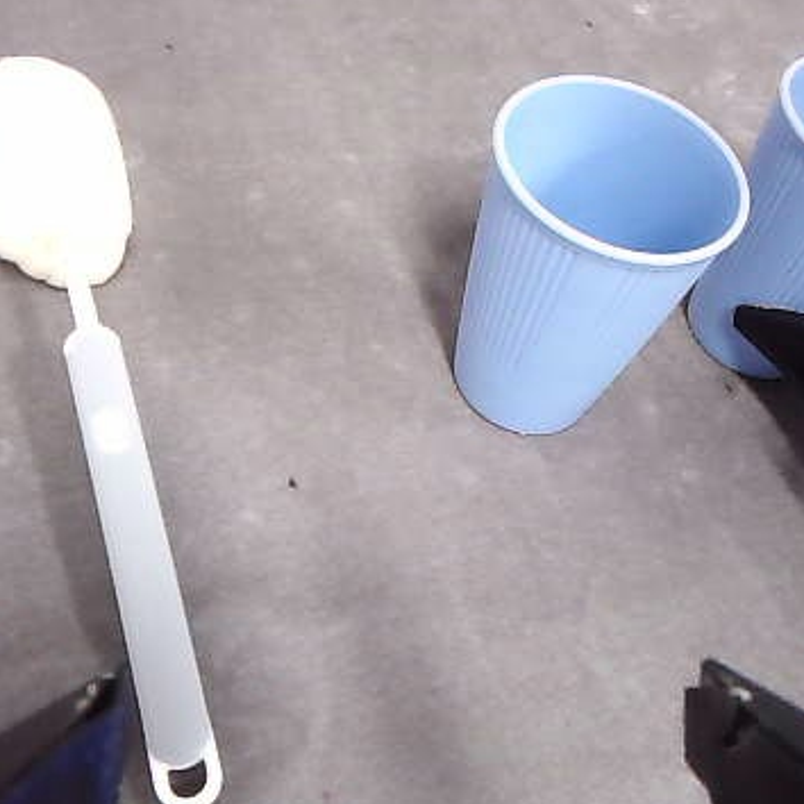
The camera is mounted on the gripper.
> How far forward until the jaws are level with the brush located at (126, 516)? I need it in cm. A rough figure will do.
18 centimeters ahead.
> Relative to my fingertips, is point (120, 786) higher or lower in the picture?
In the picture, point (120, 786) appears lower than the fingertips.
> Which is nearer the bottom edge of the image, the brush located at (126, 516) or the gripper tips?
The gripper tips are closer to the bottom edge than the brush located at (126, 516).
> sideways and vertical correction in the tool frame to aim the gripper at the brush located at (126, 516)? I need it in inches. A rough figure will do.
Move the gripper 3 inches to the left and 2 inches down.
